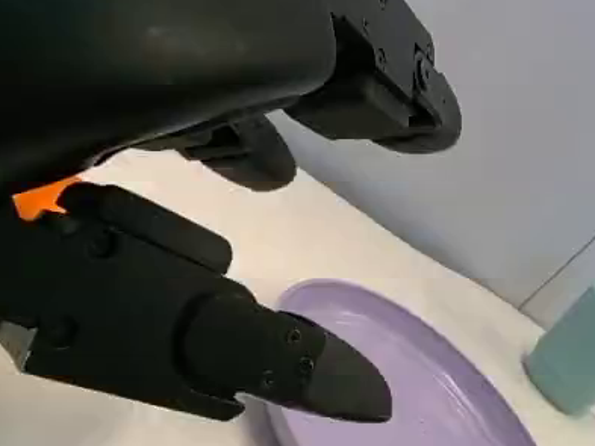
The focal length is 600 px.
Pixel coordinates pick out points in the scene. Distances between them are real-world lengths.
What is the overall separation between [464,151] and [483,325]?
0.163 metres

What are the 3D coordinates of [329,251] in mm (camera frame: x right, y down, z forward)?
(25, 23, 466)

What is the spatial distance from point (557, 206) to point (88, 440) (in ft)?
1.591

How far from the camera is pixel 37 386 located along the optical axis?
219 millimetres

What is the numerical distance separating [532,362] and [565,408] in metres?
0.047

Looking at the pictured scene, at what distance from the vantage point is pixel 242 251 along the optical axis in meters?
0.388

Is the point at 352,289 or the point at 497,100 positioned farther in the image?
the point at 497,100

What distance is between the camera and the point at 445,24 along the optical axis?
0.498m

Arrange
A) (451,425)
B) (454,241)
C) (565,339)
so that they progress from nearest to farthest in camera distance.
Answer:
1. (451,425)
2. (565,339)
3. (454,241)

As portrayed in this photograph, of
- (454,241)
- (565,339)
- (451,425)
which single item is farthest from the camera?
(454,241)

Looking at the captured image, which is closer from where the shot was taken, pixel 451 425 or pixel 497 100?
pixel 451 425

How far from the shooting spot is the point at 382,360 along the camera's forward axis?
1.216ft

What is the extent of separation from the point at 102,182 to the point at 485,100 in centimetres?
33.8

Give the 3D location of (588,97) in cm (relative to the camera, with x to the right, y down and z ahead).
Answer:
(25.5, -11.1, 50.5)

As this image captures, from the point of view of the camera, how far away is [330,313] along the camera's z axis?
36.3 centimetres

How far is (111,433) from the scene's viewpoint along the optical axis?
0.221m

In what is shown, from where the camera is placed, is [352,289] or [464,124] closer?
[352,289]

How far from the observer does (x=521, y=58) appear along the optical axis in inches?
19.69

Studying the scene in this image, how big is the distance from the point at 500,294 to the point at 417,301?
17.5cm

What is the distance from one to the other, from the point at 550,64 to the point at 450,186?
0.466 ft

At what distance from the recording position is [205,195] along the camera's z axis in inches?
16.45

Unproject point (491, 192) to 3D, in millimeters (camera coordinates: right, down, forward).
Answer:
(187, -29, 564)

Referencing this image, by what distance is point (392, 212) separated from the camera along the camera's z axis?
23.22 inches
